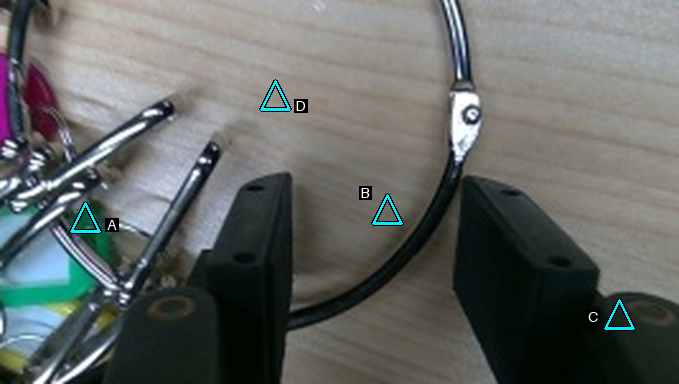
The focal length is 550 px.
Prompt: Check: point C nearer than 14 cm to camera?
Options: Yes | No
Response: Yes

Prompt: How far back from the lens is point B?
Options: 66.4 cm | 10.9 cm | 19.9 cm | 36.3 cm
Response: 10.9 cm

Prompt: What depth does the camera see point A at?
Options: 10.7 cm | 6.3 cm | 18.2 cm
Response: 10.7 cm

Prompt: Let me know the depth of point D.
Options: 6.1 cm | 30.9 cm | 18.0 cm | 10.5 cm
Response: 10.5 cm

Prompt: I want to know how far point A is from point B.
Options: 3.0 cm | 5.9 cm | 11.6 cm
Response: 5.9 cm

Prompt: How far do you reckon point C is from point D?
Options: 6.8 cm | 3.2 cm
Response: 6.8 cm

